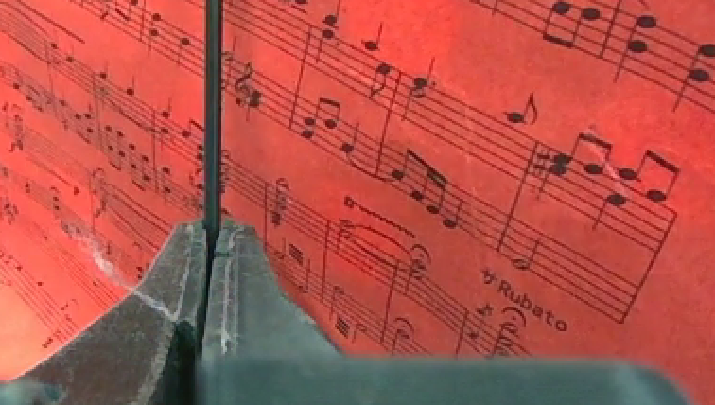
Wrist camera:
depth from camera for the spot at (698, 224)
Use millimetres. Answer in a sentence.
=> In this image, the depth of the spot at (698, 224) is roughly 109 mm.
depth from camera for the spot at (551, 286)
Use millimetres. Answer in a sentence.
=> In this image, the depth of the spot at (551, 286) is roughly 129 mm.
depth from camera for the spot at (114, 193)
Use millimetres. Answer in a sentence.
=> In this image, the depth of the spot at (114, 193) is roughly 189 mm.
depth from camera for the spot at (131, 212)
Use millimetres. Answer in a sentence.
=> In this image, the depth of the spot at (131, 212) is roughly 188 mm.
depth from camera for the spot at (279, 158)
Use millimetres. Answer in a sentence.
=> In this image, the depth of the spot at (279, 158) is roughly 150 mm.
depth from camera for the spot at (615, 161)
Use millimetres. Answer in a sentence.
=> In this image, the depth of the spot at (615, 161) is roughly 110 mm.
